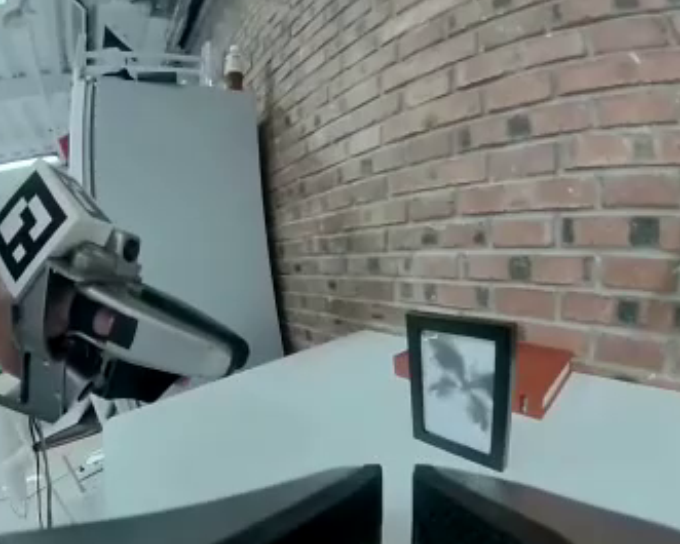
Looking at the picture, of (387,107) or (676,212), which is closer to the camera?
(676,212)

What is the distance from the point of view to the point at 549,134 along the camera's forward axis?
40.0 cm

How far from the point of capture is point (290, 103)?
96.8cm

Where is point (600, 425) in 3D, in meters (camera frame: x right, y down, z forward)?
(0.301, 0.175, 0.256)

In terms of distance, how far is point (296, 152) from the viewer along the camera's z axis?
3.165 ft

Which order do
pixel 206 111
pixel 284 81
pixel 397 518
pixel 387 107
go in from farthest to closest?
pixel 284 81, pixel 206 111, pixel 387 107, pixel 397 518

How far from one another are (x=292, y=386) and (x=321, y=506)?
47.0 cm

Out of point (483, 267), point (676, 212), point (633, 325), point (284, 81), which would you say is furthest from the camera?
point (284, 81)

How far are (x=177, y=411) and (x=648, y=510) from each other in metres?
0.625

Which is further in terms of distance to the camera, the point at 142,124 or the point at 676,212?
the point at 142,124

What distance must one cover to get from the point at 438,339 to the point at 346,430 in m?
0.180

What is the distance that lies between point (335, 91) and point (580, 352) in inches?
32.23

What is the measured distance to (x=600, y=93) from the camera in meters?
0.328

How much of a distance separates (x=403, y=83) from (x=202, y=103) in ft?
2.046

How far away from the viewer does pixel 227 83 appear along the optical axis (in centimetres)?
102.3

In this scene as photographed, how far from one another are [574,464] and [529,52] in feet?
1.934

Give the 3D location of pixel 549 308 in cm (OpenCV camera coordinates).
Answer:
(33.6, 5.3, 42.8)

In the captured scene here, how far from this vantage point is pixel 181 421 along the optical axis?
0.435 metres

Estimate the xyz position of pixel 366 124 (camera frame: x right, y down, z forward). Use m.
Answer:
(0.054, -0.349, 0.714)

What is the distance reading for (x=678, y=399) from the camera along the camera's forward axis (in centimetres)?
24.7

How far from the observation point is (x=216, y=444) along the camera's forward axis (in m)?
0.366

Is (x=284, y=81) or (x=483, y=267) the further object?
(x=284, y=81)

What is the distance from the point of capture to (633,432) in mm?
226
